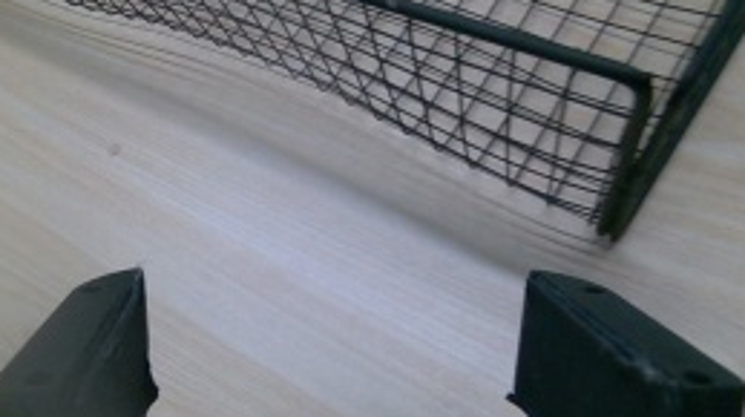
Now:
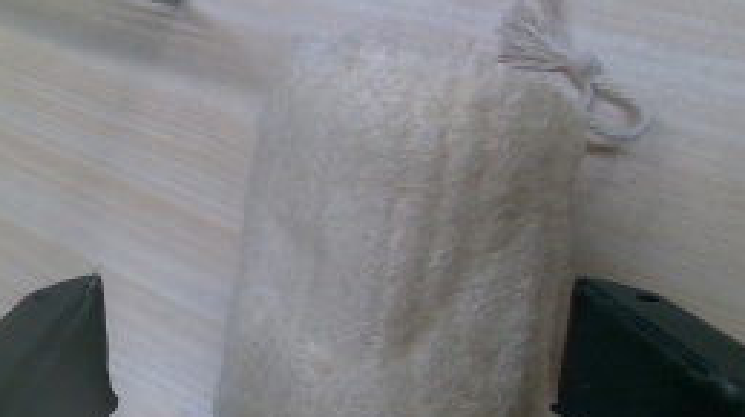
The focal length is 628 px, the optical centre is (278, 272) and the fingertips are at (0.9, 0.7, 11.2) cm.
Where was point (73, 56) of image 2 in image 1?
[473, 269]
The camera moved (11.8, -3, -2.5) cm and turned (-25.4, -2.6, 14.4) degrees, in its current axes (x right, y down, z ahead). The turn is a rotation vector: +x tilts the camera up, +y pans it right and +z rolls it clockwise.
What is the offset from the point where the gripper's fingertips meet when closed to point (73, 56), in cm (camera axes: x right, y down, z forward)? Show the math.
In image 1: (473, 269)
Lens distortion: small
Without the rotation = (473, 269) rotated by (25.4, 2.6, -14.4) degrees = (486, -93)
Parallax in x = 486 − 73 = 413 px
Pixels from centre = 486 − 278 = 208 px
Depth = (focal length × move right − pixels from centre × move ahead) / parallax = (628 × 11.8 − 208 × (-2.5)) / 413 = (7410.4 − (-520)) / 413 = 7930.4 / 413 = 19.2 cm
Right of the camera = (x − centre x) × depth / focal length = (73 − 278) × 19.2 / 628 = -6.3 cm
Down from the camera = (y − centre y) × depth / focal length = (56 − 272) × 19.2 / 628 = -6.6 cm
Offset = (right, down, depth) − fingertips = (-6.3, -6.6, 19.2) − (0.9, 0.7, 11.2) = (-7.2, -7.3, 8.0) cm
Would closing now pinch that exact spot? no
